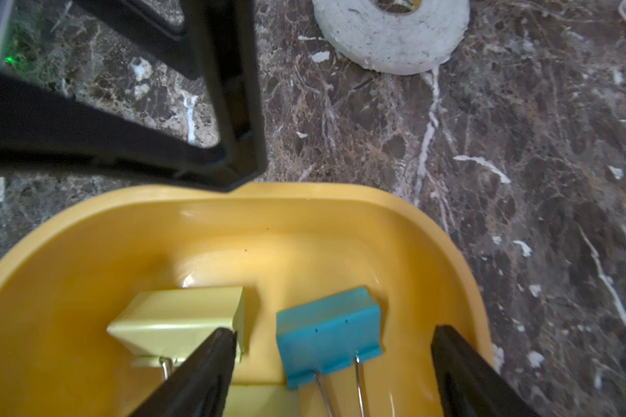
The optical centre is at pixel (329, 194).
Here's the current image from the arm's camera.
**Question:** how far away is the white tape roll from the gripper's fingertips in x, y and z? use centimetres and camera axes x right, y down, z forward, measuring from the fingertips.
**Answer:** (5.0, -15.1, 8.9)

